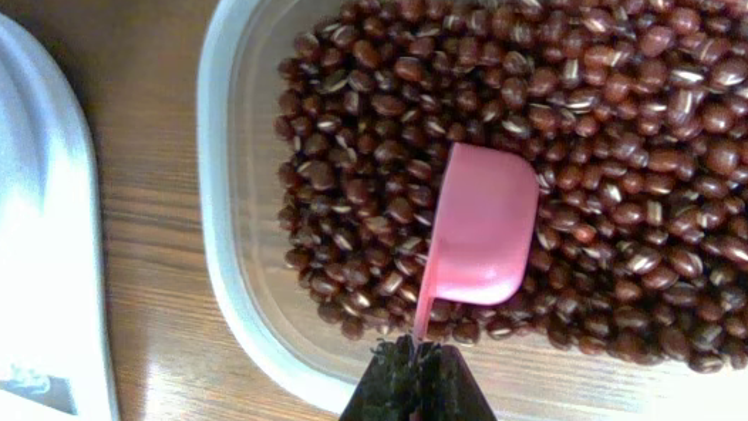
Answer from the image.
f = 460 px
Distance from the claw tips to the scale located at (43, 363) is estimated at 23.7 centimeters.
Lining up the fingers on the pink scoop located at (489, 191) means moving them 1.6 centimeters to the right and 2.4 centimeters up.
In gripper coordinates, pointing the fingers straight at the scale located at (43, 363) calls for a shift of 19.1 centimeters to the left and 9.7 centimeters down.
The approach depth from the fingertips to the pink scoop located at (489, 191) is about 3.6 centimeters.
